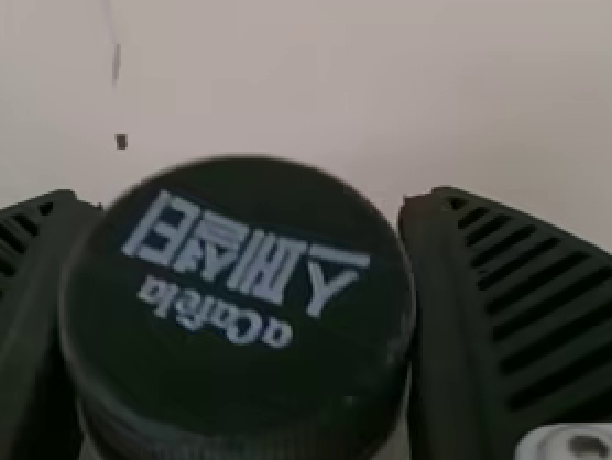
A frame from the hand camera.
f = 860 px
**Question:** Camera-to-plastic cap at [241, 335] range, in inches? Reply in plain English.
**Answer:** From the viewpoint of this photo, the plastic cap at [241, 335] is 3.7 inches away.

**Question:** Of the spot at pixel [146, 296] and the spot at pixel [351, 56], which has the smaller depth? Reply in plain English.
**Answer:** In this photo, of the spot at pixel [146, 296] and the spot at pixel [351, 56], the one closer to the camera is the spot at pixel [146, 296].

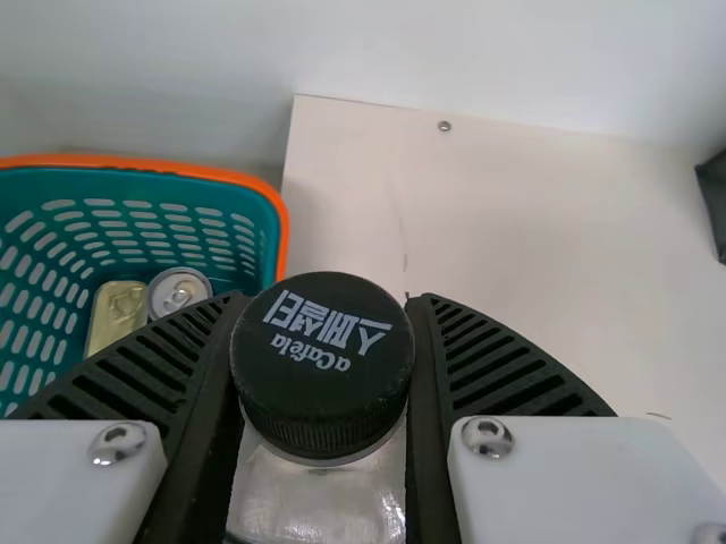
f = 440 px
**Question:** Camera-to-flat gold tin at [118, 315] range, in inches? Reply in plain English.
**Answer:** From the viewpoint of this photo, the flat gold tin at [118, 315] is 18.2 inches away.

**Question:** Of the spot at pixel [627, 141] and the spot at pixel [555, 333], which has the smaller depth? Reply in plain English.
**Answer:** In this photo, of the spot at pixel [627, 141] and the spot at pixel [555, 333], the one closer to the camera is the spot at pixel [555, 333].

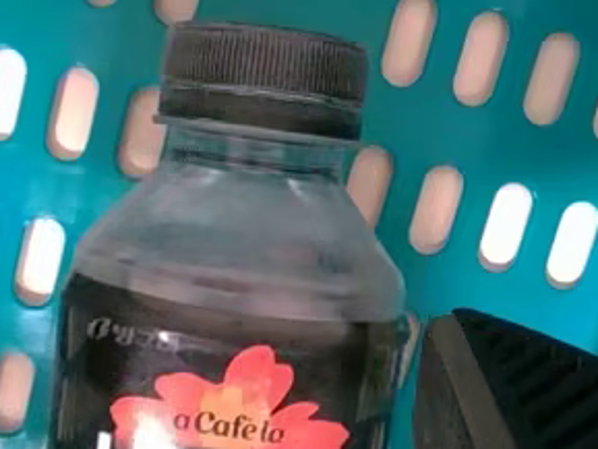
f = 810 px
**Question:** Camera-to-spot at pixel [299, 334] range, in inches? Reply in plain English.
**Answer:** From the viewpoint of this photo, the spot at pixel [299, 334] is 5.2 inches away.

**Question:** Of the spot at pixel [414, 319] and the spot at pixel [263, 83], which has the smaller depth? Reply in plain English.
**Answer:** In this photo, of the spot at pixel [414, 319] and the spot at pixel [263, 83], the one closer to the camera is the spot at pixel [263, 83].

